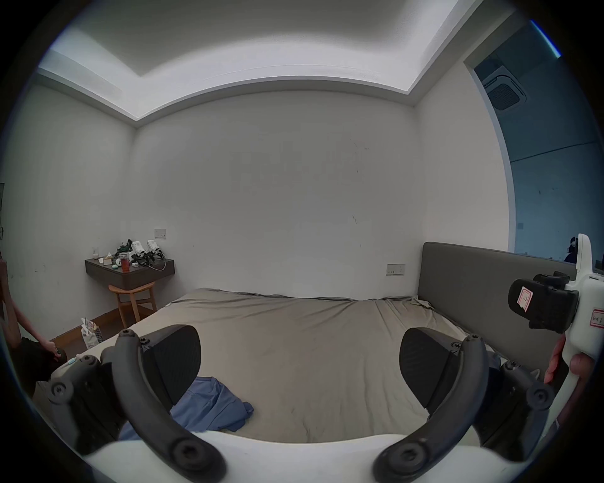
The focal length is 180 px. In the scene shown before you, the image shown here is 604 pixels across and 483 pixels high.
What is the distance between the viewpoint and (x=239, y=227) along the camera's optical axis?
137.3cm

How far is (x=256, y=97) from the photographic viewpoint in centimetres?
126.8

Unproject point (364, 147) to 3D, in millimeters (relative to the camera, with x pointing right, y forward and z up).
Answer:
(520, 1299, 784)

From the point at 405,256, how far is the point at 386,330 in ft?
2.40

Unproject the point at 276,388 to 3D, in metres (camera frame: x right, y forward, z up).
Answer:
(-0.091, 0.497, -0.525)

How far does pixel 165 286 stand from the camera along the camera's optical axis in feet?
4.74

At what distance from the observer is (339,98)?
126.0cm

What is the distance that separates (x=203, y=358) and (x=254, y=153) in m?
1.43

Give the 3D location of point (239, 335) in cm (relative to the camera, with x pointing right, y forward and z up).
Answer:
(-32.9, 82.2, -49.0)

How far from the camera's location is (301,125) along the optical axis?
4.239 feet

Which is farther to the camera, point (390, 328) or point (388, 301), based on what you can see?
point (388, 301)

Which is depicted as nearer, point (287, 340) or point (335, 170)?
point (287, 340)

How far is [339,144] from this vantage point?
130.1 centimetres

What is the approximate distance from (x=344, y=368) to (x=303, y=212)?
1.07 meters

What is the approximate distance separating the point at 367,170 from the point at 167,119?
215.4 cm

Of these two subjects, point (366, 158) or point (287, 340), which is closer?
point (287, 340)

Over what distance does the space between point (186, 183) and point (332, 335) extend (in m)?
1.66

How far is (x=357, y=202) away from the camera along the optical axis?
1338mm

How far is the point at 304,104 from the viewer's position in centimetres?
127.2

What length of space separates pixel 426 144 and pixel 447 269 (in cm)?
110.9

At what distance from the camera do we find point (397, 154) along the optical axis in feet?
4.24
